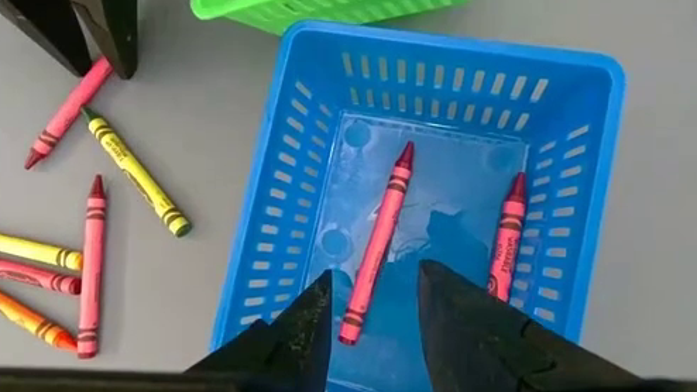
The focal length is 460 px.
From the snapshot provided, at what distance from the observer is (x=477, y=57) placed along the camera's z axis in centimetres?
15.6

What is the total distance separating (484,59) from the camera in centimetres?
15.7

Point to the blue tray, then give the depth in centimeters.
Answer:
(459, 51), 15.6 centimeters

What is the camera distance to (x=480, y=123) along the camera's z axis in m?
0.197

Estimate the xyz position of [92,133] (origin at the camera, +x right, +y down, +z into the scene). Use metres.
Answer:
(-0.137, -0.034, 0.235)

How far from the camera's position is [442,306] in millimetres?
87

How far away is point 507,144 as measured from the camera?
201mm

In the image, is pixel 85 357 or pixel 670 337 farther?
pixel 85 357

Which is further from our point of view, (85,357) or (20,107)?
(20,107)

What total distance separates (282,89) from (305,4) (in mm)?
39

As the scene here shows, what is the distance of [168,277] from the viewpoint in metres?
0.219

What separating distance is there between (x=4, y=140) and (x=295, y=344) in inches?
10.33

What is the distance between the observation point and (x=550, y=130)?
183 mm

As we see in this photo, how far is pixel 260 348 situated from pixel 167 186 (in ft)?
0.598

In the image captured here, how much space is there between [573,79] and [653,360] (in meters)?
0.116

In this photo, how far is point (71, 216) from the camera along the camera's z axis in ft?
0.758

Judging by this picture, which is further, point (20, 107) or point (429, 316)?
point (20, 107)

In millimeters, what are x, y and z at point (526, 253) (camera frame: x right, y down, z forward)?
(70, 22, 183)
